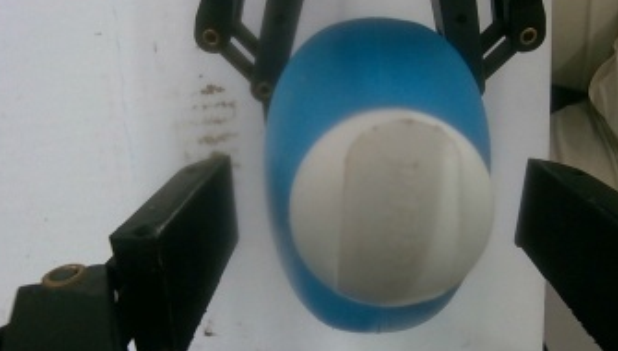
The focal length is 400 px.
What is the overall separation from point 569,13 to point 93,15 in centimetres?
41.8

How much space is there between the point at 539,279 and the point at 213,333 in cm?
24.8

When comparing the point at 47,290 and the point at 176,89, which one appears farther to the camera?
the point at 176,89

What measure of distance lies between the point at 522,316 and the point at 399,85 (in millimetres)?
289

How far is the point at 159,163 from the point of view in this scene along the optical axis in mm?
289

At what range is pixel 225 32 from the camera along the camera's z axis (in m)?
0.116

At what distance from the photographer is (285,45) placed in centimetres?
11.9

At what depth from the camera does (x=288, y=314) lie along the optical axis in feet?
0.987

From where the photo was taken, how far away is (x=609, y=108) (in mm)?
376

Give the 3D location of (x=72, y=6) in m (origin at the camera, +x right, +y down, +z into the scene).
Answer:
(-0.159, -0.114, 0.276)

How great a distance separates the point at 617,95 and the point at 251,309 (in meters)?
0.387

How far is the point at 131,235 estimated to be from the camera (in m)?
0.071

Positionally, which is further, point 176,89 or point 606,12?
point 606,12

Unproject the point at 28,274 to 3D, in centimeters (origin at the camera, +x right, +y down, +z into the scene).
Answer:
(-20.5, 7.2, 30.7)

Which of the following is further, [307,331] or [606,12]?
[606,12]

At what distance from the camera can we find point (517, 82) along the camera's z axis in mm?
267

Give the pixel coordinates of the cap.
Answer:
(390, 211)

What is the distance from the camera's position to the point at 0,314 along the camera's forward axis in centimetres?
31.3
